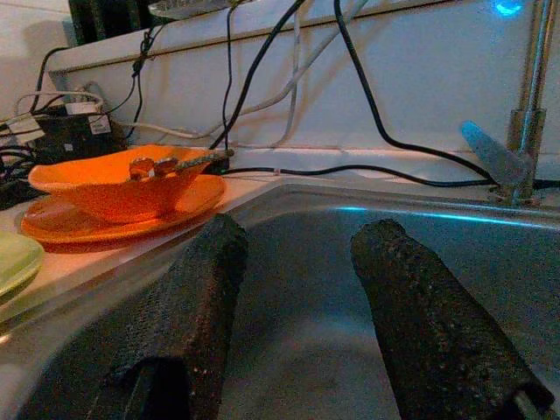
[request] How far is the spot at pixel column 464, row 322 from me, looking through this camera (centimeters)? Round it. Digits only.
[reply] 6
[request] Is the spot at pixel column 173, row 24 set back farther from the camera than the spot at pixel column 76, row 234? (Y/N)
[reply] Y
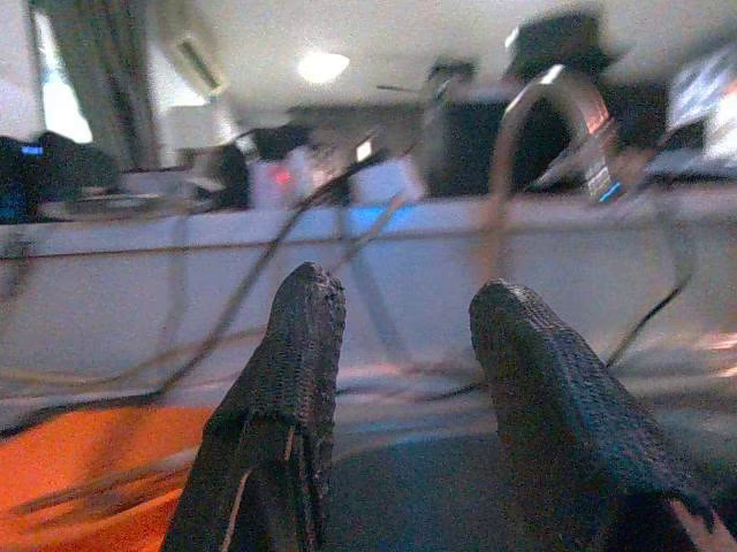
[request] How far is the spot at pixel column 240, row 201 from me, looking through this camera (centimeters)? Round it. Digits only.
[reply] 56
